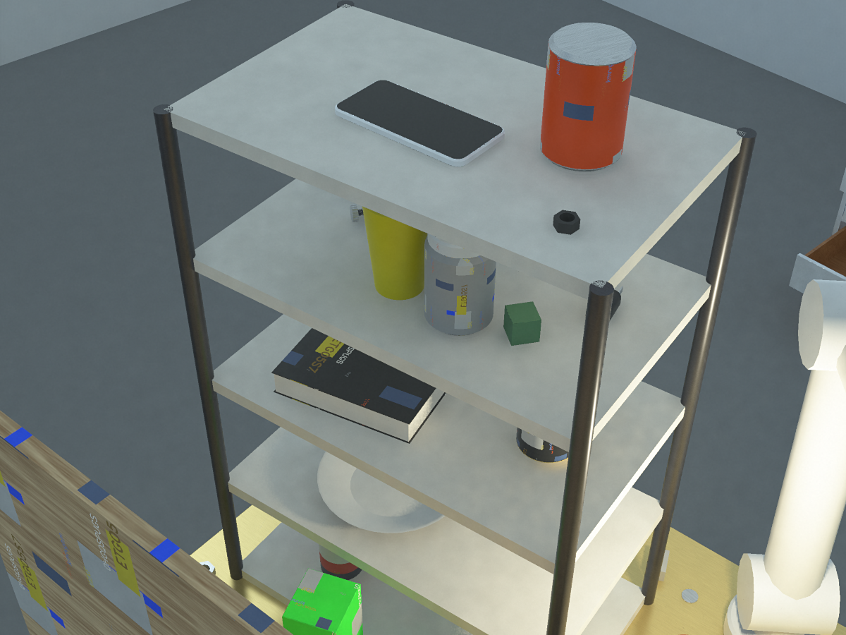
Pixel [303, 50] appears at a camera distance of 119 cm.
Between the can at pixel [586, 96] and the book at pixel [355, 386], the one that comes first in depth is the can.
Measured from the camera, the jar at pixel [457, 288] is 107 cm away.
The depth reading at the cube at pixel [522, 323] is 109 cm.
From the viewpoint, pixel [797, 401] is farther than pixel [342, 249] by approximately 168 cm.
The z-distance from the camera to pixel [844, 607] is 243 cm.
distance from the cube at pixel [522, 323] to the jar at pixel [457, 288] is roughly 7 cm
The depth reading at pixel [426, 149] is 103 cm.
